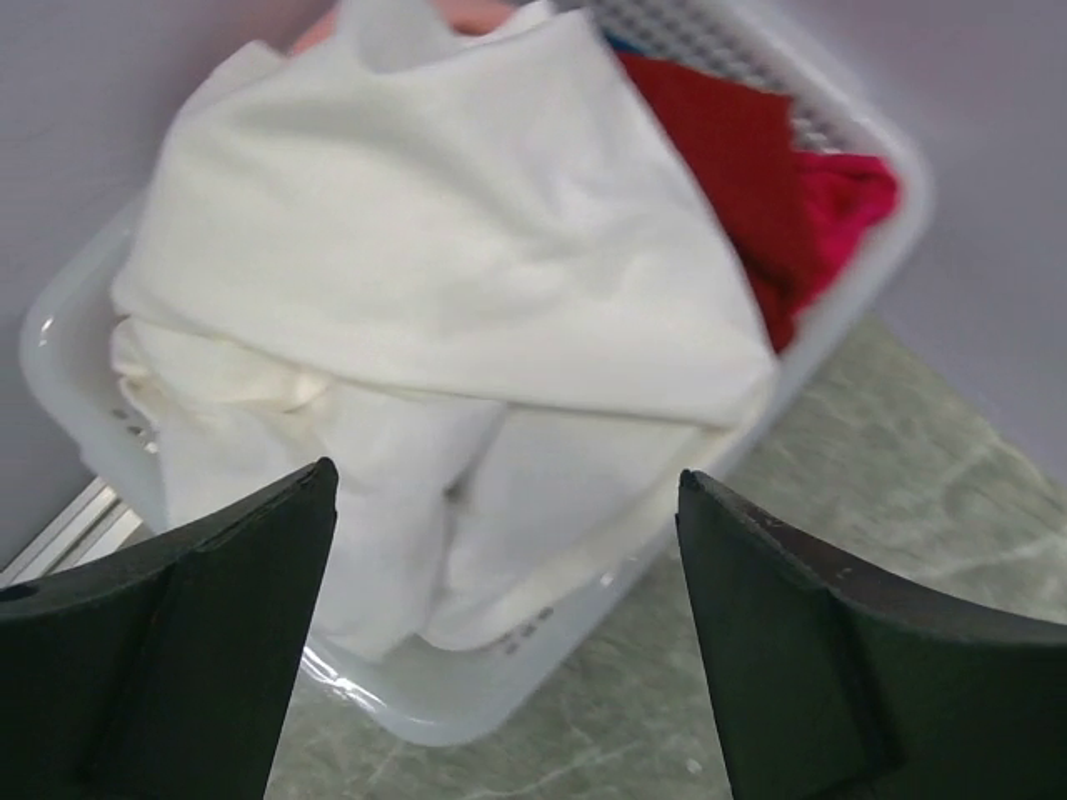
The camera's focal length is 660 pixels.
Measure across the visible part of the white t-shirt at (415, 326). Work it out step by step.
Physical span ~ 24.0 cm
Edge pixels: (241, 51), (580, 586)
Span in the image = sqrt((580 - 241)**2 + (586 - 51)**2) = 633 px
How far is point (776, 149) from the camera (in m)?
0.289
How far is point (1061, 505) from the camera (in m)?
0.396
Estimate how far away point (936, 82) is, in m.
0.271
